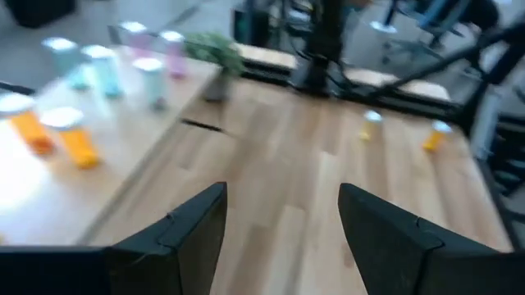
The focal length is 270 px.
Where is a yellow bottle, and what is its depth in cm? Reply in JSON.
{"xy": [61, 119], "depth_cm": 23.9}
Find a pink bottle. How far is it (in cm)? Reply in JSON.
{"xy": [172, 38], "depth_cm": 37.5}
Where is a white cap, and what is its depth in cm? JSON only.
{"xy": [150, 65], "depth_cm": 31.6}
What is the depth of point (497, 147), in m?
0.631
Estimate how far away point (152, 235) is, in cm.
6.3
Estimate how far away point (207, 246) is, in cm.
7.7
